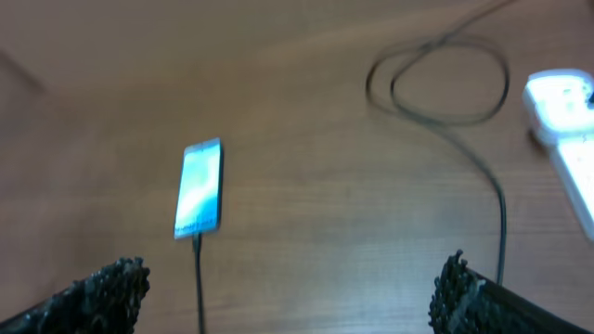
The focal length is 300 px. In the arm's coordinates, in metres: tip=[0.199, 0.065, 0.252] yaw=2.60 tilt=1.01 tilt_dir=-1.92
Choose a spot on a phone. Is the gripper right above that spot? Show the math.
Phone: at (199, 200)
Where the gripper would land: (367, 327)
Error right in the picture ≈ -0.239 m
Error up in the picture ≈ 0.177 m
Picture right, in the arm's axes = (cos(yaw), sin(yaw)) = (cos(2.60), sin(2.60)) = (-0.857, 0.516)
Picture up, in the arm's axes = (-sin(yaw), cos(yaw)) = (-0.516, -0.857)
Move = error right × picture right + error up × picture up = -0.239 × (-0.857, 0.516) + 0.177 × (-0.516, -0.857) = (0.113, -0.275) m
Goal = tip + move = (0.199, 0.065) + (0.113, -0.275) = (0.312, -0.210) m
Length of the move = √(0.113² + (-0.275)²) = 0.297 m
Lined up (within 0.02 m)? 0.297 ≥ 0.02, so no
